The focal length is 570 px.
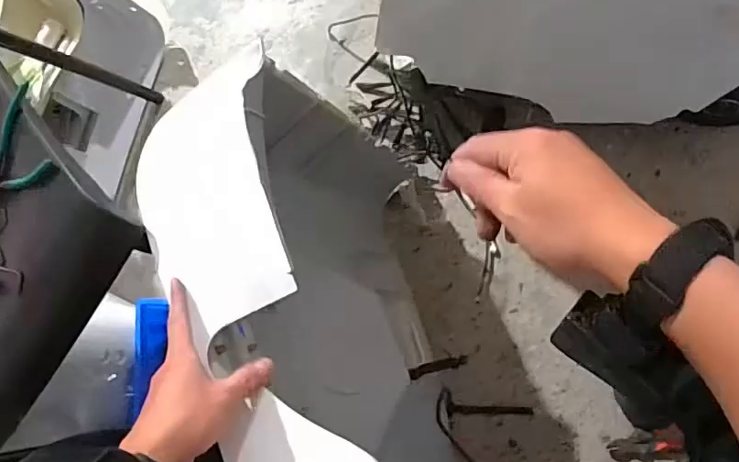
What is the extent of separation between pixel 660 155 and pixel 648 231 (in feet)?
1.917

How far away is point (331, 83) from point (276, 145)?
0.349 meters

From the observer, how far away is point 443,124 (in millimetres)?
794

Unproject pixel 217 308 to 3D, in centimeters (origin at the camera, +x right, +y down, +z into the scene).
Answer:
(-12.3, 6.1, 44.3)

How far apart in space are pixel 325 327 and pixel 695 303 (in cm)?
44.5

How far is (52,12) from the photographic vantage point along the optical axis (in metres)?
0.840

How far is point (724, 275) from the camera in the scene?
227 millimetres

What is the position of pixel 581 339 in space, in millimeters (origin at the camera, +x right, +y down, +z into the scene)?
(109, 55, 273)

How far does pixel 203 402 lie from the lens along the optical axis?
36.2cm

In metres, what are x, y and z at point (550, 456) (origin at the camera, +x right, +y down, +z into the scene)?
(0.247, 0.303, 0.701)

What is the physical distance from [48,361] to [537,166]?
17.78 inches

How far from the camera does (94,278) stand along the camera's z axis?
463 mm

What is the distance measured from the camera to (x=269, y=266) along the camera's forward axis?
443mm

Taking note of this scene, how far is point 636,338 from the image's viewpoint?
0.249 meters

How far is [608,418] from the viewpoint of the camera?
2.313 feet

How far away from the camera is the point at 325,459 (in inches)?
15.45
